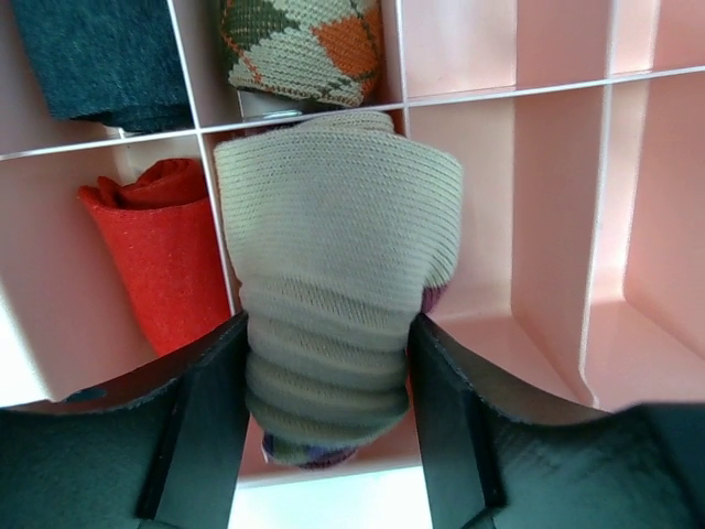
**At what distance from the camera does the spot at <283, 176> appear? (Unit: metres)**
about 0.116 m

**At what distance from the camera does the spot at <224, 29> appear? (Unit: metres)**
about 0.127 m

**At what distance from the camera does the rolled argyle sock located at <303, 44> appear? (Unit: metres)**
about 0.114 m

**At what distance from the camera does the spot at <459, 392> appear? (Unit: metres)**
about 0.080 m

